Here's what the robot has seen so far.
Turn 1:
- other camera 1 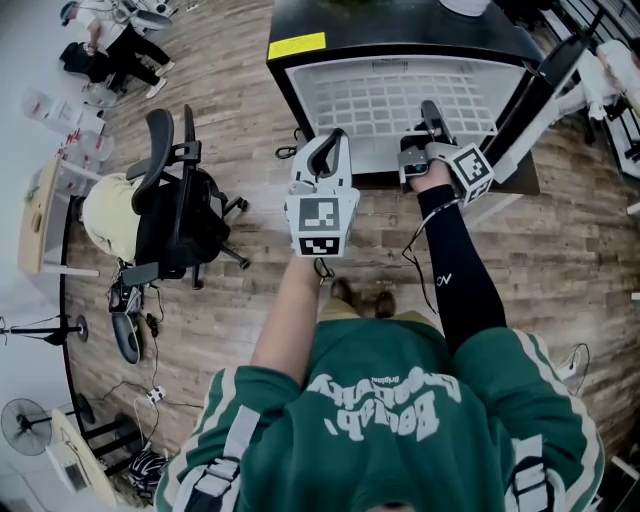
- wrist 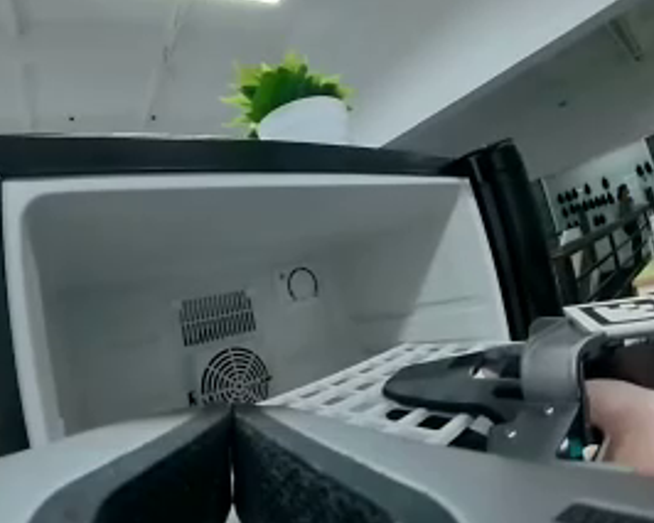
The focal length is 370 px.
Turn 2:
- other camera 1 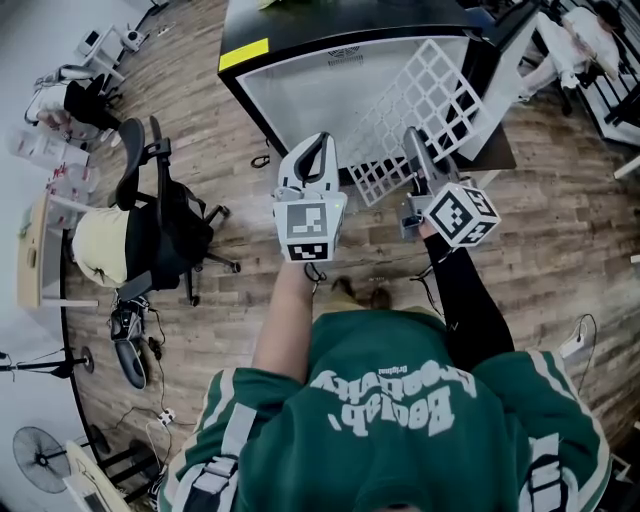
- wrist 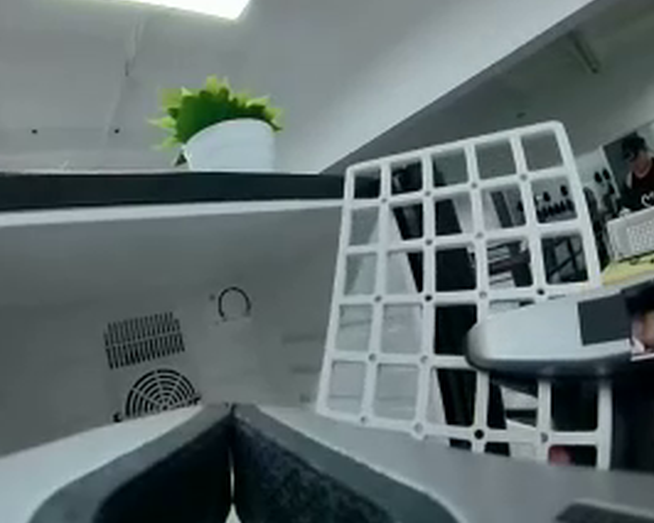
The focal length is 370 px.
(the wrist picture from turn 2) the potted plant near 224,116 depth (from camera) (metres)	0.359
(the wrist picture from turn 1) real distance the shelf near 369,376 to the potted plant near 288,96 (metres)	0.282
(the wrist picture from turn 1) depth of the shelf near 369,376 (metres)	0.313
